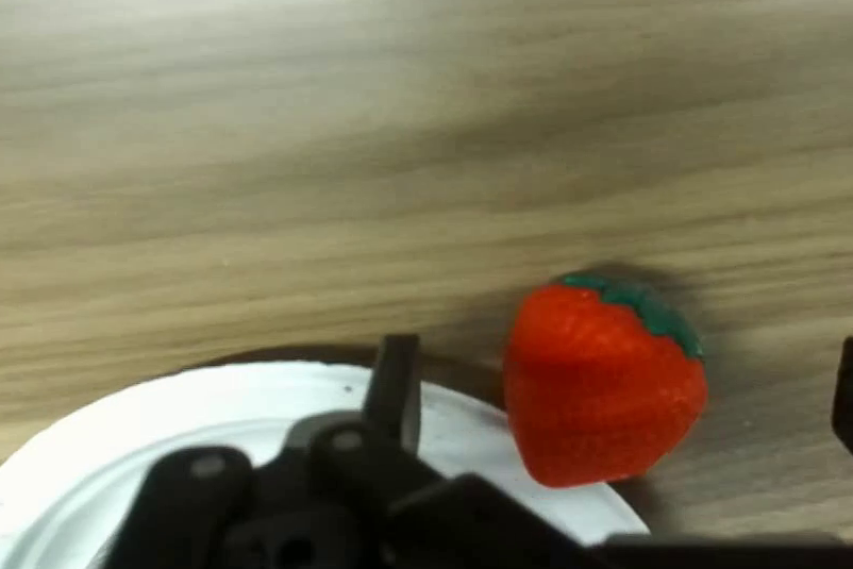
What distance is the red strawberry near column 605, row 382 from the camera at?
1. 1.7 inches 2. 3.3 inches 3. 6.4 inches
3.

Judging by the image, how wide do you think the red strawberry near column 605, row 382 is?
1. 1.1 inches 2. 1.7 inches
2.

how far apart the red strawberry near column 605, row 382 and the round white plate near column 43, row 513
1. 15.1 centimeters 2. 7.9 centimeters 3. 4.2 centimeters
1.

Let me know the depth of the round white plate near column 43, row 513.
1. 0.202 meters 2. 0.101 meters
1.

